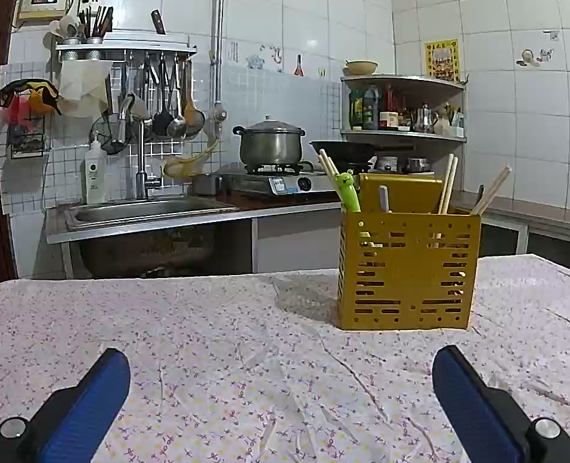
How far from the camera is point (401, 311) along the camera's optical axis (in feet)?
1.250

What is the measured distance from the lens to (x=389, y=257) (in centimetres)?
37.1

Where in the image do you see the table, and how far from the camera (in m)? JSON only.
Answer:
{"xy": [219, 345], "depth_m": 0.346}

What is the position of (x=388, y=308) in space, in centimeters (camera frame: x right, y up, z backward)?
(11.2, -8.2, -38.1)

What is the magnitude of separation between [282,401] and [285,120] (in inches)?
67.99

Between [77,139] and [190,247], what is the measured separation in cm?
69.3

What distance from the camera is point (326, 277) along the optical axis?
541 millimetres

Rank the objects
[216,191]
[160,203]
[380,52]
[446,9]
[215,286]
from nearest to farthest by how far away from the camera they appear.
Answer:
1. [215,286]
2. [160,203]
3. [216,191]
4. [446,9]
5. [380,52]

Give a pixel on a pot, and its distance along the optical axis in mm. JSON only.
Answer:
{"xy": [270, 142], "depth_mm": 1359}

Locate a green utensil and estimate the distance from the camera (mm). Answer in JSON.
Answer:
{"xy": [347, 190], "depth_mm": 416}

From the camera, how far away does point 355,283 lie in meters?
0.379

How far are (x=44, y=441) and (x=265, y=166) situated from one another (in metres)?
1.377

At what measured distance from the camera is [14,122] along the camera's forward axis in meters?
1.062

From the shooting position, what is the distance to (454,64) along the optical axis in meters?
1.922

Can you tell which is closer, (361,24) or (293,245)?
(293,245)

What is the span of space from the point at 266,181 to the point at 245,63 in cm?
75.8

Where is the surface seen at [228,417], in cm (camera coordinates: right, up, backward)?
(-4.1, -13.5, -24.2)

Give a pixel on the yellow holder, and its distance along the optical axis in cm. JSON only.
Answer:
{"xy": [407, 274], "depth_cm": 37.3}

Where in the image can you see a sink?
(154, 211)

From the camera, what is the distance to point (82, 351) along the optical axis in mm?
312

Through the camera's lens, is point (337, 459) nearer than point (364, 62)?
Yes

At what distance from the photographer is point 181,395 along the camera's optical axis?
0.265 meters
